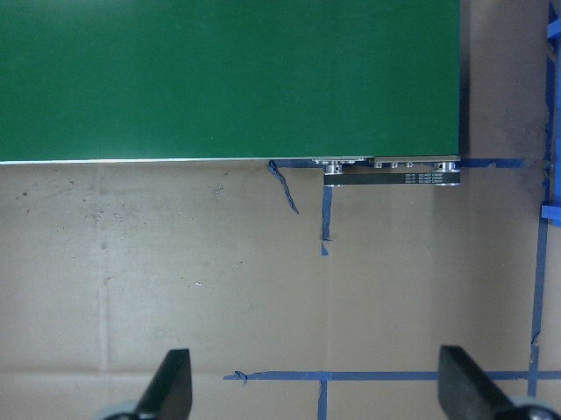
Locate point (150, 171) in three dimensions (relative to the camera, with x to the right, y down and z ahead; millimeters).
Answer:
(-143, -42, 443)

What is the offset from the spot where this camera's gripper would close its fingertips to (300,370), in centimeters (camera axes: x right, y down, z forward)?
(0.8, 12.4, 30.0)

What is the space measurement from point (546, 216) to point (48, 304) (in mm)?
551

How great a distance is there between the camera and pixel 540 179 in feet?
1.451

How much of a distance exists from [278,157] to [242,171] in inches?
3.26

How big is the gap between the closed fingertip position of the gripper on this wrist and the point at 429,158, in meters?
0.262

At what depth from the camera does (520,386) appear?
0.461 m

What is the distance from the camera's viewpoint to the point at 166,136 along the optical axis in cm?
36.9

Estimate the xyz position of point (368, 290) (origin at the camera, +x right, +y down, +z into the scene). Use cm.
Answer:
(9.6, 8.9, 45.3)

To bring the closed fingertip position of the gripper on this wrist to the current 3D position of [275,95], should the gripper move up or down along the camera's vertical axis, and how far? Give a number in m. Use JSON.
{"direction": "up", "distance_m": 0.161}

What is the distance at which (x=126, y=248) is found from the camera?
450mm

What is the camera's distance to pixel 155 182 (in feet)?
1.457

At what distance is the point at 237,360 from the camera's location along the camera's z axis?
1.510 feet

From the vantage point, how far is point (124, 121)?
1.210 ft

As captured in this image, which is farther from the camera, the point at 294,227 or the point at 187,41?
the point at 294,227

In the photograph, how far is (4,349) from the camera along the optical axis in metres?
0.460

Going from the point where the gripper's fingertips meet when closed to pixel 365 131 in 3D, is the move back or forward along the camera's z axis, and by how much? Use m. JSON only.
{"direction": "forward", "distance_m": 0.209}

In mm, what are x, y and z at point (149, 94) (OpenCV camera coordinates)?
(-120, -104, 367)

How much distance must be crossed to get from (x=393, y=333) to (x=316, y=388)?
0.351 ft

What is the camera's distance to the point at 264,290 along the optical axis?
0.454 metres

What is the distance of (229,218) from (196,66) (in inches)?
6.34

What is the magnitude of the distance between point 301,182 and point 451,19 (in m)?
0.207

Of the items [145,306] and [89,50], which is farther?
[145,306]

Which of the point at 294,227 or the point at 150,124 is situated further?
the point at 294,227

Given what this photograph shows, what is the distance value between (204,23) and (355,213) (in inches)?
9.51
